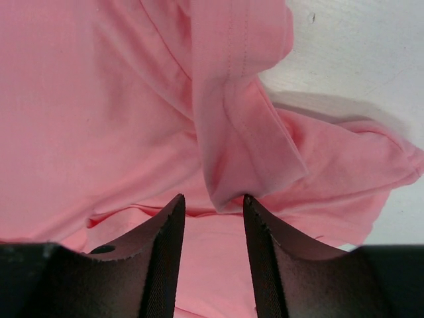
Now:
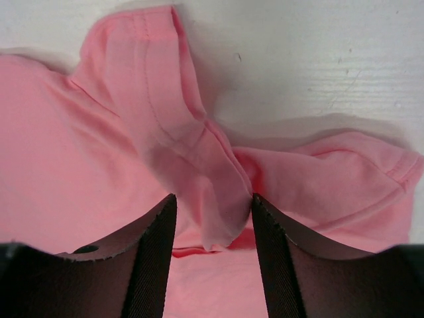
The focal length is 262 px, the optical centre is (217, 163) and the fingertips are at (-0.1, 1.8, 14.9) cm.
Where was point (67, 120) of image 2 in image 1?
[92, 15]
